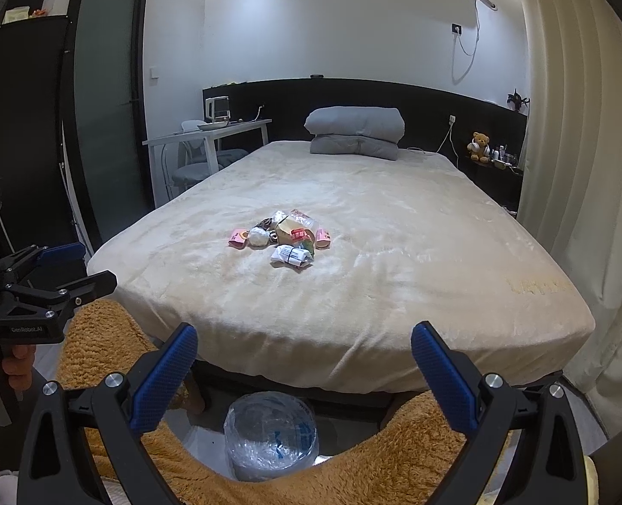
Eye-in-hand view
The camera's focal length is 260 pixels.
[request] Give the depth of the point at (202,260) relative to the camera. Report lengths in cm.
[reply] 58.7 cm.
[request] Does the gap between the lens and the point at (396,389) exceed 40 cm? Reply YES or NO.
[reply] YES.
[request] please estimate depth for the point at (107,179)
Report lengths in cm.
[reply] 129.0 cm.
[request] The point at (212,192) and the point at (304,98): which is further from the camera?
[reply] The point at (304,98).
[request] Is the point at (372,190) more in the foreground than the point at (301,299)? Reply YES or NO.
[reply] NO.
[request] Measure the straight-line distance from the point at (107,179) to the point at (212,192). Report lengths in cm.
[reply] 98.4 cm.
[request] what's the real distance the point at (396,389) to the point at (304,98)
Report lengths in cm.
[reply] 219.0 cm.
